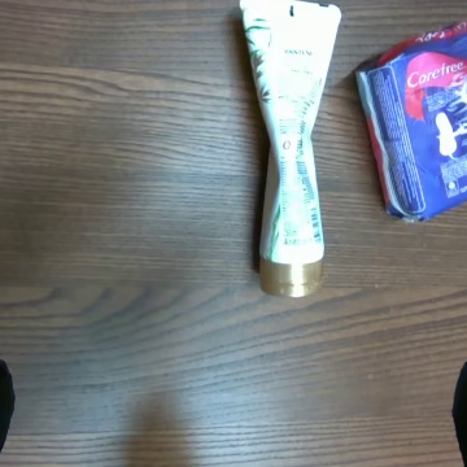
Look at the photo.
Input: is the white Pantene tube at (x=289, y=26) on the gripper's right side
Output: Yes
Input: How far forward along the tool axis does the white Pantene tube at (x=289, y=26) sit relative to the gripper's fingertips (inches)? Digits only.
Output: 10
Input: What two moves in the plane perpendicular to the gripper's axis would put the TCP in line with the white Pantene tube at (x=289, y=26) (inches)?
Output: right: 2 and up: 3
